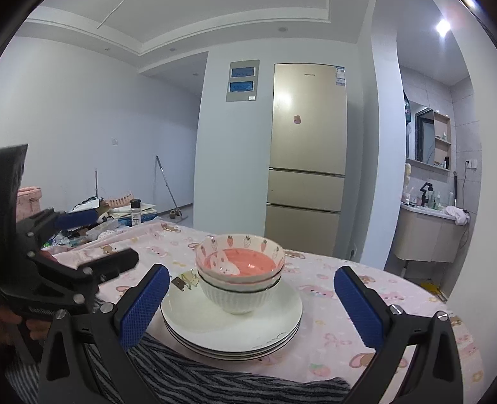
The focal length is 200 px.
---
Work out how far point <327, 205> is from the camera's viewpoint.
The camera is separated from point <327, 205> by 123.7 centimeters.

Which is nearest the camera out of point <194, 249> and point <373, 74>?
The nearer to the camera, of point <194, 249> and point <373, 74>, is point <194, 249>.

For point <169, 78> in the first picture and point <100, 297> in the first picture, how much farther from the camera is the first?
The depth offset of point <169, 78> in the first picture relative to point <100, 297> in the first picture is 240.6 centimeters.

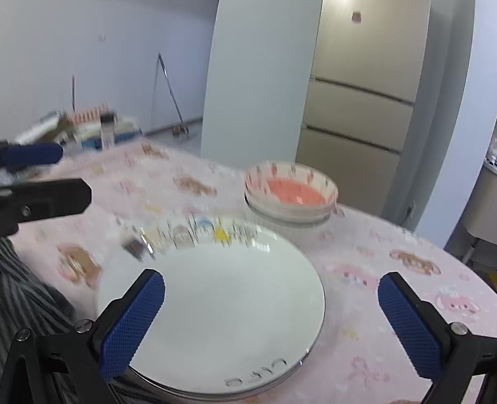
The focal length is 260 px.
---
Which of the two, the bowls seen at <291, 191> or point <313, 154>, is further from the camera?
As for the bowls seen at <291, 191> and point <313, 154>, the farther away is point <313, 154>.

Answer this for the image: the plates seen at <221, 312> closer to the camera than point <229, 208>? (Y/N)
Y

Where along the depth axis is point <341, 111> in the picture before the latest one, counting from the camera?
Along the camera's viewing axis, point <341, 111> in the picture before the latest one is 111.3 centimeters out.

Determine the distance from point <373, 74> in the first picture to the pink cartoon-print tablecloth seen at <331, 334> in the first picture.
Point <373, 74> in the first picture and the pink cartoon-print tablecloth seen at <331, 334> in the first picture are 171.9 centimeters apart.

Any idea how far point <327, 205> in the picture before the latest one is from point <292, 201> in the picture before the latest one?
The segment joining point <327, 205> in the picture before the latest one and point <292, 201> in the picture before the latest one has a length of 24.3 centimeters.

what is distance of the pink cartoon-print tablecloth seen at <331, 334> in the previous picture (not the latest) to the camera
As far as I can tell, the pink cartoon-print tablecloth seen at <331, 334> in the previous picture (not the latest) is 22.8 centimeters from the camera.

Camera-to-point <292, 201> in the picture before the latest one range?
The z-distance from the camera to point <292, 201> in the picture before the latest one is 130.8 centimeters.

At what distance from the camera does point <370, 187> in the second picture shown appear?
Point <370, 187> in the second picture shown sits 116.8 centimeters from the camera.

